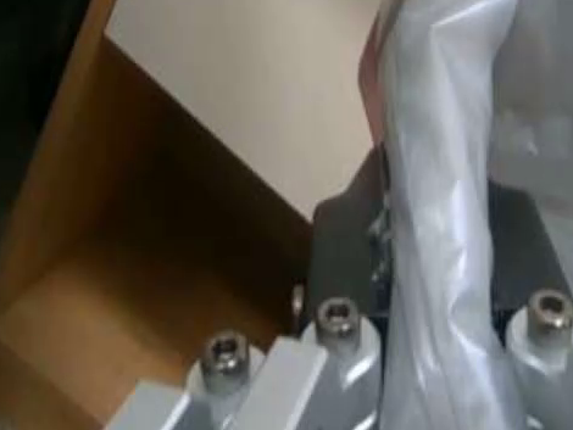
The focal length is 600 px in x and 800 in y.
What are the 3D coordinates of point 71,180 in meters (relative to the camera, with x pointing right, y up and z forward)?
(-0.157, 0.020, 0.464)

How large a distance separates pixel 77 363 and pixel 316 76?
0.279 metres

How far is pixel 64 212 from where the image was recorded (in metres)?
0.486

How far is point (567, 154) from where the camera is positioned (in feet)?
0.534

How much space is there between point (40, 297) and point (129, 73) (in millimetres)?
167

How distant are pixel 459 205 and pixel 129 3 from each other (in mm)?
305

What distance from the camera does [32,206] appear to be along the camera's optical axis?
42.9 cm

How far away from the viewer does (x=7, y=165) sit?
25.34 inches

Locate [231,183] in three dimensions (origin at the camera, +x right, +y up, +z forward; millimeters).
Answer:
(-61, 29, 716)

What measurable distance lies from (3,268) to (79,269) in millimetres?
103

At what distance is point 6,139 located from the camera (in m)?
0.655

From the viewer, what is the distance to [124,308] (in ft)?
1.824

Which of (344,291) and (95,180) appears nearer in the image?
(344,291)

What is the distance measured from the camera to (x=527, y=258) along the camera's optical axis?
0.111 m

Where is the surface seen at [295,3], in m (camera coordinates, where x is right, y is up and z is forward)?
(0.007, 0.093, 0.341)

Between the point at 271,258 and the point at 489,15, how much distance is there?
601 mm

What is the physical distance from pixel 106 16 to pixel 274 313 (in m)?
0.353

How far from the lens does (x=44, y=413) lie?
49.6cm

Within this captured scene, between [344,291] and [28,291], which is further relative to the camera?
[28,291]

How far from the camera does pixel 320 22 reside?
0.341 meters
